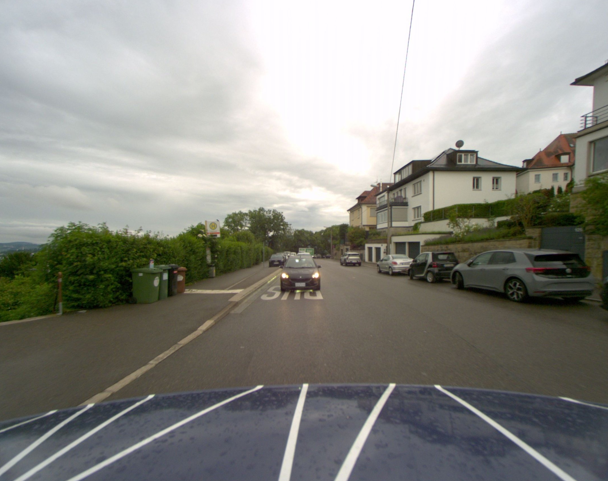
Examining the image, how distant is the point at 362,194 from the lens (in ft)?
197

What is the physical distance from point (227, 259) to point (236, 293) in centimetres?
871

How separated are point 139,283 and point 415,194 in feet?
114

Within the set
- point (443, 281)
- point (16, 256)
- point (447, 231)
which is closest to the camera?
point (443, 281)

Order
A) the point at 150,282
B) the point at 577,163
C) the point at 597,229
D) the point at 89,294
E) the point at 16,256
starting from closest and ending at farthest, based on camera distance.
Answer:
1. the point at 89,294
2. the point at 150,282
3. the point at 597,229
4. the point at 577,163
5. the point at 16,256

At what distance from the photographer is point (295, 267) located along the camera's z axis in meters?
12.4

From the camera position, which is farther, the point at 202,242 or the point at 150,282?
the point at 202,242

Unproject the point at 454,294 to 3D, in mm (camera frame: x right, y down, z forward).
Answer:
(5633, 2009, 9440)

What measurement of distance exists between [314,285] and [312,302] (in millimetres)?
1734

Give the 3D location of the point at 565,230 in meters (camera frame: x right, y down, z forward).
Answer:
(10.74, -0.38, 10.49)

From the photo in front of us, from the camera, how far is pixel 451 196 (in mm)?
30800

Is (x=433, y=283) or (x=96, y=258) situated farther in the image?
(x=433, y=283)

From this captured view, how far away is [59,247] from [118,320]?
2.74 metres

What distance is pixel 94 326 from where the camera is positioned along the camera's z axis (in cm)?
551

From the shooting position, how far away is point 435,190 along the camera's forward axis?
101 feet

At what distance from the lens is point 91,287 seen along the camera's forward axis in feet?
20.7

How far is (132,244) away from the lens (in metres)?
7.56

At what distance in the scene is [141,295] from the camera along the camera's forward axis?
708 cm

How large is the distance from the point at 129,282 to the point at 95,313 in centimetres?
103

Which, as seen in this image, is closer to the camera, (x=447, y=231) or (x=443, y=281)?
(x=443, y=281)

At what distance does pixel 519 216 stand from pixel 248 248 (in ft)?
69.0

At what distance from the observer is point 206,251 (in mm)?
14284

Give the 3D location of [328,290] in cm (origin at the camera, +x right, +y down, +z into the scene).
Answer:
(108, 219, 1111)
